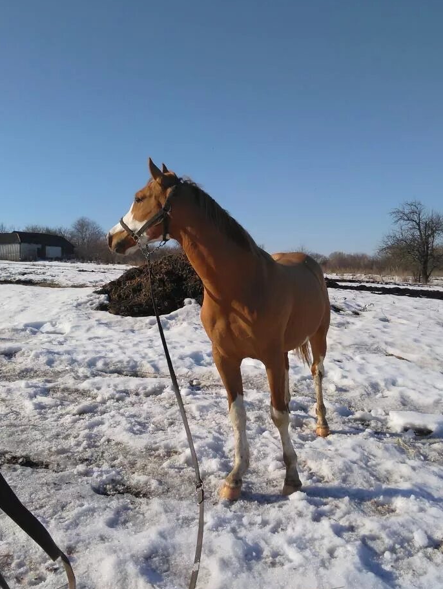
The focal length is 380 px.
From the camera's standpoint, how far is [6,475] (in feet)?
9.49

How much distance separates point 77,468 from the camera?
10.0 feet

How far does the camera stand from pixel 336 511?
2706 mm

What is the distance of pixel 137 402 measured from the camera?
4500 millimetres

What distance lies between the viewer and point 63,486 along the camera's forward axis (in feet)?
9.23

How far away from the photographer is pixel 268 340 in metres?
2.88

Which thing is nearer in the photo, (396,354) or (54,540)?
(54,540)

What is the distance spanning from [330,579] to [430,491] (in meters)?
1.35

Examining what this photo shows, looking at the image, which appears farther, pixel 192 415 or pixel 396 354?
pixel 396 354

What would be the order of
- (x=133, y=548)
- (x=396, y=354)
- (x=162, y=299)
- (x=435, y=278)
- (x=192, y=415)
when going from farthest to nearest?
(x=435, y=278) → (x=162, y=299) → (x=396, y=354) → (x=192, y=415) → (x=133, y=548)

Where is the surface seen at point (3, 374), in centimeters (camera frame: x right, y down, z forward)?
(-303, 111, 526)

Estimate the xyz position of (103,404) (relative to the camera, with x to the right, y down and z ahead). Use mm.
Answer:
(-1359, 1269, 4385)

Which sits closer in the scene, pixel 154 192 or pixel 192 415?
pixel 154 192

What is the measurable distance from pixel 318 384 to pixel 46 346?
4701 millimetres

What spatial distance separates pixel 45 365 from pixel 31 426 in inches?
81.6

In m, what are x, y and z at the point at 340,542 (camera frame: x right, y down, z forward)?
(0.72, 1.50, 2.34)

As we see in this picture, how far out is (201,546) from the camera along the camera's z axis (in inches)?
86.0

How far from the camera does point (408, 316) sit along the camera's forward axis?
9686 millimetres

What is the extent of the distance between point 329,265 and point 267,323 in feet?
152

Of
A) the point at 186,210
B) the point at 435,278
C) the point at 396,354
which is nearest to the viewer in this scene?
the point at 186,210

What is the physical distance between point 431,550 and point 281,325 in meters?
1.65

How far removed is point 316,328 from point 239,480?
1.80 meters

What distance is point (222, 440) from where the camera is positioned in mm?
3663
